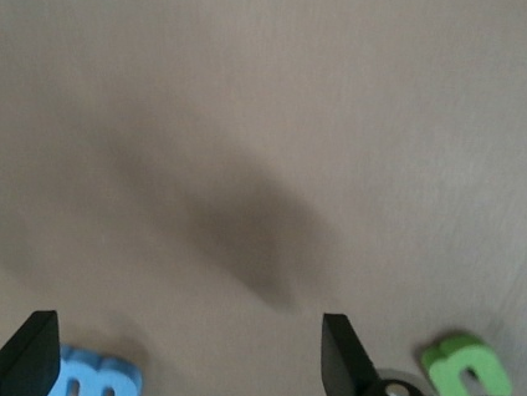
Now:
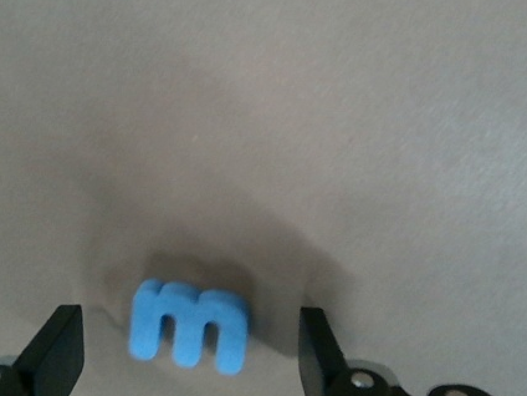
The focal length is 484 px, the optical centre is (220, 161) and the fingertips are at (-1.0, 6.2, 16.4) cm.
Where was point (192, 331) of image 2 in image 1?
[92, 393]
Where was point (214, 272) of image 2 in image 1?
[115, 345]
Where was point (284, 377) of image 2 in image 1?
out of view
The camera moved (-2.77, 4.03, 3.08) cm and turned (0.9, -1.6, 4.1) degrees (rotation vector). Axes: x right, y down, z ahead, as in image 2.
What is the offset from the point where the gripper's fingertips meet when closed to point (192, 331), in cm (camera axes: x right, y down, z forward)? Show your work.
Same point in image 1: (92, 393)
Lens distortion: small
With the camera's turn undone = (92, 393) rotated by (-0.9, 1.6, -4.1) degrees = (123, 409)
Parallax in y = 409 − 331 = 78 px
Pixels from centre = 409 − 161 = 248 px
Depth = (focal length × move down − pixels from centre × move ahead) / parallax = (484 × 4.03 − 248 × 3.08) / 78 = (1950.52 − 763.84) / 78 = 1186.68 / 78 = 15.2 cm
Right of the camera = (x − centre x) × depth / focal length = (192 − 220) × 15.2 / 484 = -0.9 cm
Down from the camera = (y − centre y) × depth / focal length = (331 − 161) × 15.2 / 484 = 5.3 cm
Offset = (right, down, depth) − fingertips = (-0.9, 5.3, 15.2) − (-1.0, 6.2, 16.4) = (0.1, -0.9, -1.2) cm
Between the fingers? yes
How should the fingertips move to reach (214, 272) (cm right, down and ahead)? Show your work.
Same point in image 1: (115, 345)
Lens distortion: small
With the camera's turn undone = (115, 345) rotated by (-0.9, 1.6, -4.1) degrees = (142, 359)
Parallax in y = 359 − 272 = 87 px
Pixels from centre = 359 − 161 = 198 px
Depth = (focal length × move down − pixels from centre × move ahead) / parallax = (484 × 4.03 − 198 × 3.08) / 87 = (1950.52 − 609.84) / 87 = 1340.68 / 87 = 15.4 cm
Right of the camera = (x − centre x) × depth / focal length = (214 − 220) × 15.4 / 484 = -0.2 cm
Down from the camera = (y − centre y) × depth / focal length = (272 − 161) × 15.4 / 484 = 3.5 cm
Offset = (right, down, depth) − fingertips = (-0.2, 3.5, 15.4) − (-1.0, 6.2, 16.4) = (0.8, -2.7, -1.0) cm
Between the fingers? no
